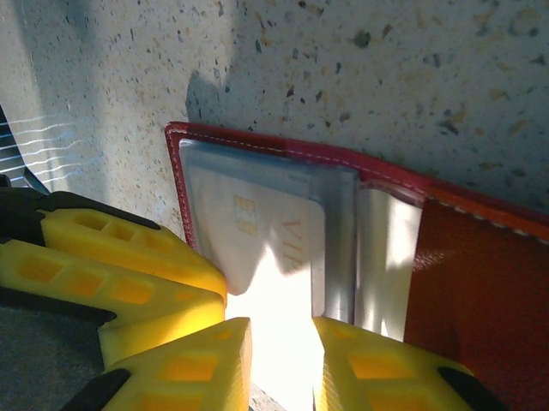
> How much distance separates the camera from the pale card at (x=257, y=231)? Reply in plain English.
Its depth is about 3.8 inches.
> In the gripper's frame, where vertically is the pale card at (x=257, y=231) compared with the gripper's line of pointing? Reply in plain English.
0.9 inches up in the tool frame.
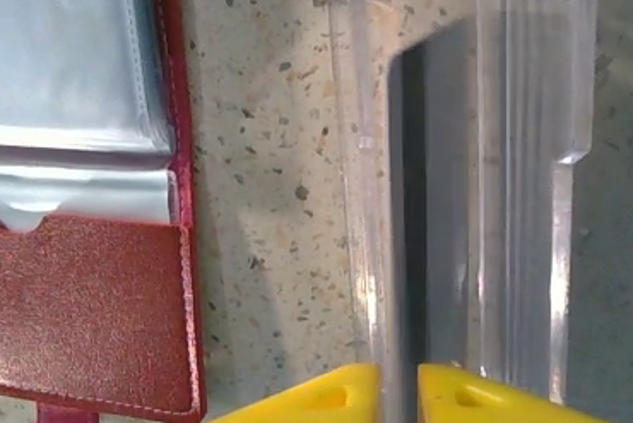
> How much distance separates the camera from the greyish pockets? Reply in plain English.
Its depth is about 5.9 inches.
> In the gripper's frame, where vertically is the greyish pockets compared with the gripper's line of pointing? Reply in plain English.
1.4 inches up in the tool frame.
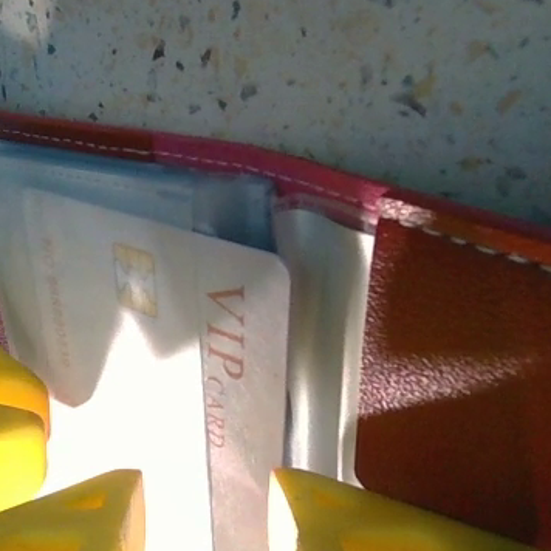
> How much distance separates the camera from the pale credit card at (x=164, y=345)? Reply in plain English.
Its depth is about 3.9 inches.
> In the gripper's frame, where vertically is the pale credit card at (x=164, y=345) compared with the gripper's line of pointing? Reply in plain English.
0.7 inches up in the tool frame.
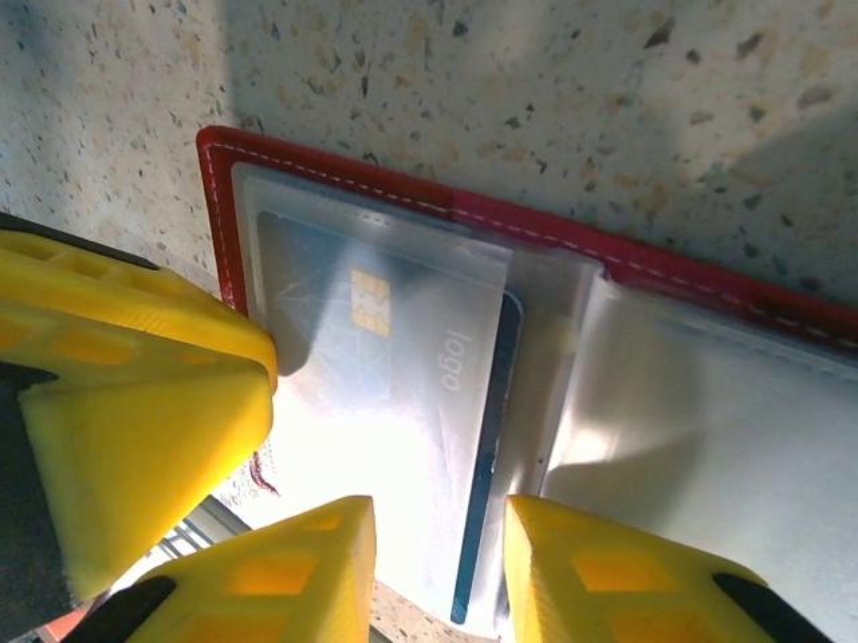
> How much distance separates the camera from the card holder at (x=402, y=198)? Reply in plain English.
Its depth is about 3.3 inches.
> In the gripper's frame, where vertically is the card holder at (x=402, y=198) compared with the gripper's line of pointing? Reply in plain English.
2.1 inches up in the tool frame.
